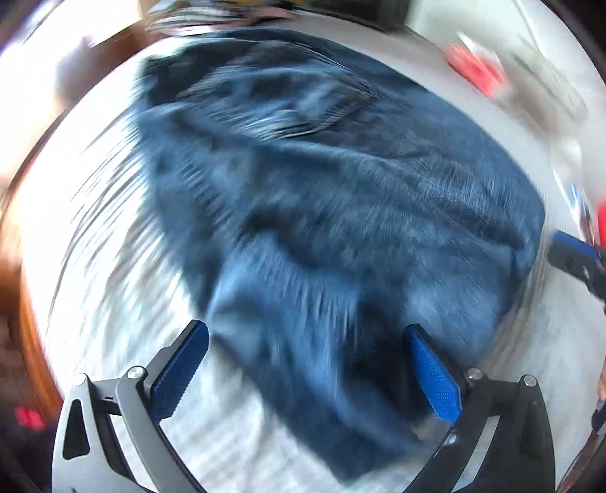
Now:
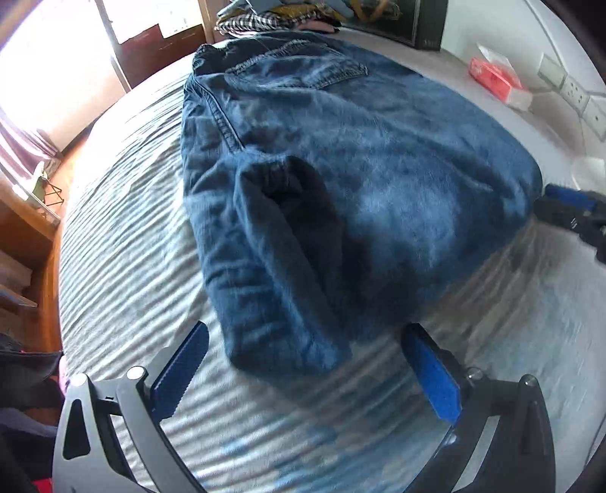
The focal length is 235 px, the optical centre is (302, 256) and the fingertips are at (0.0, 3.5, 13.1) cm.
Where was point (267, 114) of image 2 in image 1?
[274, 180]
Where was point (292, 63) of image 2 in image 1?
[276, 82]
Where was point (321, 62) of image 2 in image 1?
[316, 80]
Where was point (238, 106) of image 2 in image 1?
[227, 165]
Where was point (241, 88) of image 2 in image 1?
[221, 134]
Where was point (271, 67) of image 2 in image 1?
[251, 90]
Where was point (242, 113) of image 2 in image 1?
[236, 177]
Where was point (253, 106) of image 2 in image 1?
[249, 164]
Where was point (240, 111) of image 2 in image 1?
[231, 173]
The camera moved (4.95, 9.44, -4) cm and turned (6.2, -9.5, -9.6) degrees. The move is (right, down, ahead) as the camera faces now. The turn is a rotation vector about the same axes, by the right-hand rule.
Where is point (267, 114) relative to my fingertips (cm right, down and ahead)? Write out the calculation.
In image 1: (274, 180)
Lens distortion: too large to triangulate
Depth ≈ 17.5 cm
Right of the camera ≈ -3.0 cm
Down from the camera ≈ -12.3 cm
From the fingertips = (right, down, depth) - fingertips = (-3.0, -12.3, 17.5) - (0.0, 3.5, 13.1) = (-3.0, -15.8, 4.4) cm
Between the fingers? no
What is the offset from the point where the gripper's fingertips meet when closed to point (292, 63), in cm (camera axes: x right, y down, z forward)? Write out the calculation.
In image 1: (276, 82)
Lens distortion: too large to triangulate
Depth ≈ 20.4 cm
Right of the camera ≈ -1.2 cm
Down from the camera ≈ -22.5 cm
From the fingertips = (right, down, depth) - fingertips = (-1.2, -22.5, 20.4) - (0.0, 3.5, 13.1) = (-1.2, -26.0, 7.3) cm
Between the fingers? no
